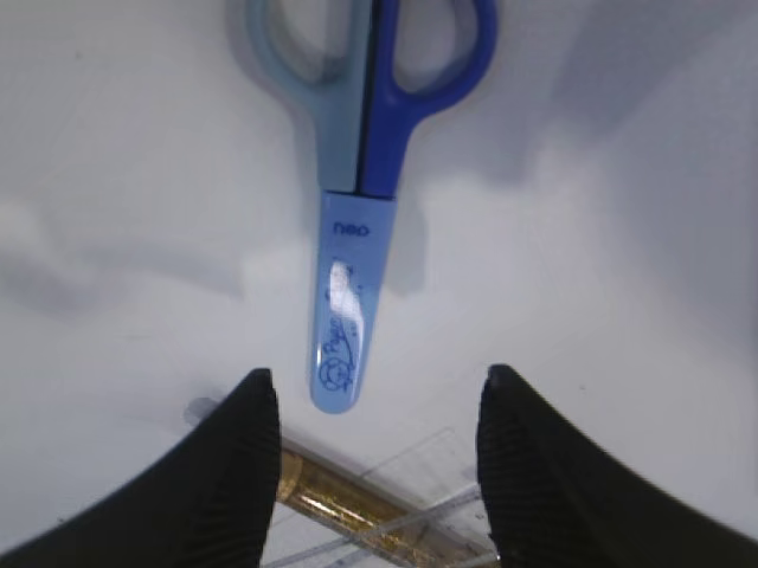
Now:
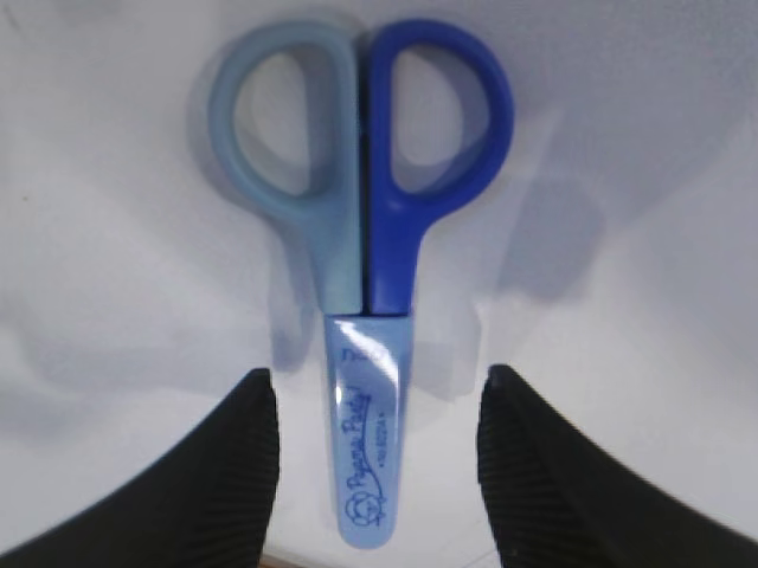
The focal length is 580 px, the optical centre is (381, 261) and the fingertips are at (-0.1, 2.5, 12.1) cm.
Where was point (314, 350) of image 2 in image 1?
[309, 221]
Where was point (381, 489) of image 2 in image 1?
[352, 356]
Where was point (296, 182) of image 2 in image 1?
[311, 70]
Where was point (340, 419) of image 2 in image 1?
[324, 287]
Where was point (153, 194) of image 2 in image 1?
[188, 62]
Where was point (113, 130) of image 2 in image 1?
out of view
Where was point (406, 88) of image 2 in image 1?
out of view
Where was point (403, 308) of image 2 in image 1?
[388, 192]
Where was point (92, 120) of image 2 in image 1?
out of view
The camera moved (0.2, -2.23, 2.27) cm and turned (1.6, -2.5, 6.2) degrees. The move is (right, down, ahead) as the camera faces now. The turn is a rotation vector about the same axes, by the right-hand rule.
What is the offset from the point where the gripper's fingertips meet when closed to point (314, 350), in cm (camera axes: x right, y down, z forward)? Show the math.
Match in image 1: (309, 221)
Lens distortion: small
Corrected for the turn = (309, 221) rotated by (-1.6, 2.5, -6.2) degrees = (332, 244)
Shift in y = 244 − 350 = -106 px
Pixels from centre = 244 − 261 = -17 px
Depth = (focal length × move down − pixels from centre × move ahead) / shift = (580 × (-2.23) − (-17) × 2.27) / (-106) = (-1293.4 − (-38.59)) / (-106) = -1254.81 / (-106) = 11.8 cm
Right of the camera = (x − centre x) × depth / focal length = (314 − 381) × 11.8 / 580 = -1.4 cm
Down from the camera = (y − centre y) × depth / focal length = (350 − 261) × 11.8 / 580 = 1.8 cm
Offset = (right, down, depth) − fingertips = (-1.4, 1.8, 11.8) − (-0.1, 2.5, 12.1) = (-1.3, -0.7, -0.3) cm
Would the fingertips close on that exact spot? yes
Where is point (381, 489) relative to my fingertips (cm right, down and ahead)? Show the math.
Match in image 1: (352, 356)
Lens distortion: small
Corrected for the turn = (352, 356) rotated by (-1.6, 2.5, -6.2) degrees = (389, 374)
Shift in y = 374 − 489 = -115 px
Pixels from centre = 374 − 261 = 113 px
Depth = (focal length × move down − pixels from centre × move ahead) / shift = (580 × (-2.23) − 113 × 2.27) / (-115) = (-1293.4 − 256.51) / (-115) = -1549.91 / (-115) = 13.5 cm
Right of the camera = (x − centre x) × depth / focal length = (381 − 381) × 13.5 / 580 = 0.0 cm
Down from the camera = (y − centre y) × depth / focal length = (489 − 261) × 13.5 / 580 = 5.3 cm
Offset = (right, down, depth) − fingertips = (0.0, 5.3, 13.5) − (-0.1, 2.5, 12.1) = (0.1, 2.8, 1.4) cm
Would the fingertips close on that exact spot? no
